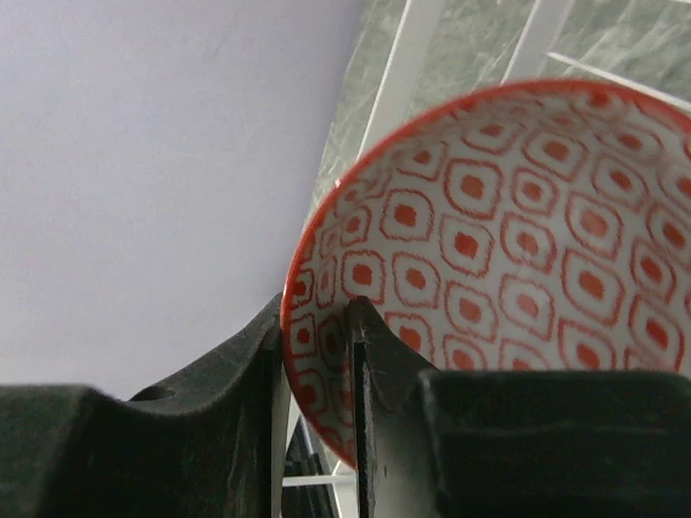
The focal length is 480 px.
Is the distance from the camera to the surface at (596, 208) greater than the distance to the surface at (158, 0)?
Nope.

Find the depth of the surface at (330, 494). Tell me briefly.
Maybe 476 mm.

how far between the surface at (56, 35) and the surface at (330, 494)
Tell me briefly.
Around 545 mm.

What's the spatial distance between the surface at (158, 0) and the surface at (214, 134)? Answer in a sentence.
My estimate is 153 mm.

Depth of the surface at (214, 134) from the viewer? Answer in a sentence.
It's roughly 578 mm from the lens.

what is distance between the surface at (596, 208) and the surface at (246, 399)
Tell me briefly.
Approximately 151 mm.

